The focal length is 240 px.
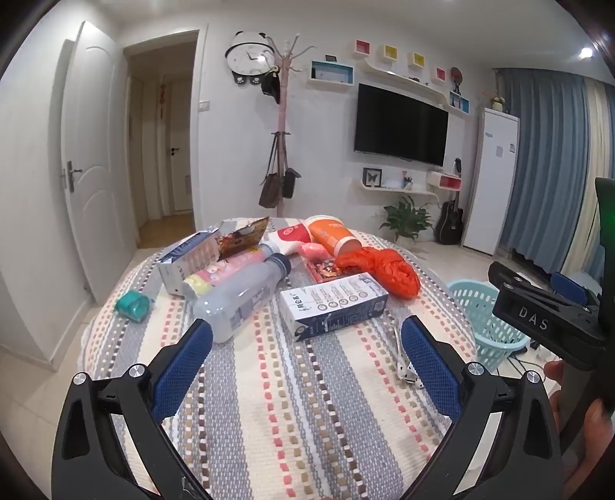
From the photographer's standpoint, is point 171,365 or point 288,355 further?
point 288,355

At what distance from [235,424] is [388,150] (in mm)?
2187

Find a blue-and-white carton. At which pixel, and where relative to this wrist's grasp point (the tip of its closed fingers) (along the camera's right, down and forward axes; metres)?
(331, 304), offset (0.029, 0.025, 0.146)

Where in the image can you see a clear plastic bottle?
(243, 295)

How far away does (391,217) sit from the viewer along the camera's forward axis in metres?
2.078

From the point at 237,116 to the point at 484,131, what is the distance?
2505 millimetres

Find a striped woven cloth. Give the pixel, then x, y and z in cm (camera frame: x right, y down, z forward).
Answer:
(291,403), at (-1.6, 14.3, 19.4)

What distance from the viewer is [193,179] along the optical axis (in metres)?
1.690

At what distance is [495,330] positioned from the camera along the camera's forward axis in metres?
0.488

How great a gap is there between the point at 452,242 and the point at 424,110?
153.9 cm

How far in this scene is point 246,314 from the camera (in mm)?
269

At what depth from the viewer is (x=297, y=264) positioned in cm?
41.8

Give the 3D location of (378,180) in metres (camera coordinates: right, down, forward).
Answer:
(0.649, -0.686, 2.044)

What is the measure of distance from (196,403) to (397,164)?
2.325m

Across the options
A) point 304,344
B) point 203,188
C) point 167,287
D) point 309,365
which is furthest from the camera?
point 203,188

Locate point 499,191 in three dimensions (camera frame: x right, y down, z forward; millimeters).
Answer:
(2122, -699, 1906)

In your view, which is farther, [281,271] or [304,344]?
[281,271]

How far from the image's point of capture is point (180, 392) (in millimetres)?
68

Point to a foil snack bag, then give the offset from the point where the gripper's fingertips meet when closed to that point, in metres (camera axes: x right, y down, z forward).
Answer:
(243,237), offset (-0.093, -0.059, 0.201)

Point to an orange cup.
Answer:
(331, 234)

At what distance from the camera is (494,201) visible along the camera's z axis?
1.986 m

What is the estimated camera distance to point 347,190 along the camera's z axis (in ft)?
6.688

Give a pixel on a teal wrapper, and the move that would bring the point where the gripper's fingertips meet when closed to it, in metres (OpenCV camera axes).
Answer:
(132, 304), offset (-0.235, 0.032, 0.117)
